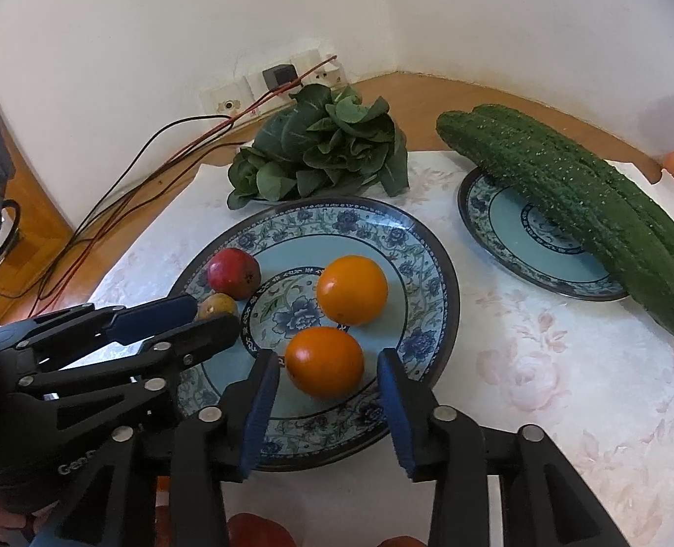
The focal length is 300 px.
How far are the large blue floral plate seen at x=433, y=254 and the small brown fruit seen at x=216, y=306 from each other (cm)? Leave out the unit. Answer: 12.1
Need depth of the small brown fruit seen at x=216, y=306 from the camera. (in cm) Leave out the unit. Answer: 15.6
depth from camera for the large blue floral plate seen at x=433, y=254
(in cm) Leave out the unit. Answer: 15.7
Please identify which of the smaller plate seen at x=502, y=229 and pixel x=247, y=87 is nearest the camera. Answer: smaller plate seen at x=502, y=229
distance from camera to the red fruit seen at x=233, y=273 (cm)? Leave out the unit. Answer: 16.7
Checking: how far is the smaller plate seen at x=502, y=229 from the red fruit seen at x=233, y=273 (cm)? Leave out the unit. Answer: 16.8
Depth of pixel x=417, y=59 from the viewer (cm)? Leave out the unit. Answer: 49.9
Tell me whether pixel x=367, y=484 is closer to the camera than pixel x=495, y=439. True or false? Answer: False
